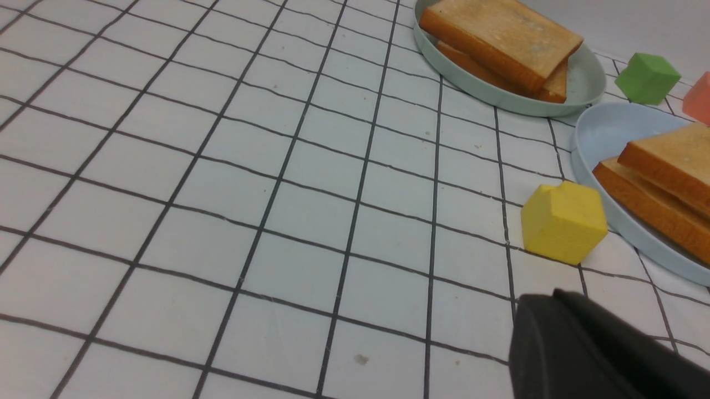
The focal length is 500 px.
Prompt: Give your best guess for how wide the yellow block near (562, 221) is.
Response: about 51 mm

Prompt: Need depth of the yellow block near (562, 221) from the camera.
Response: about 287 mm

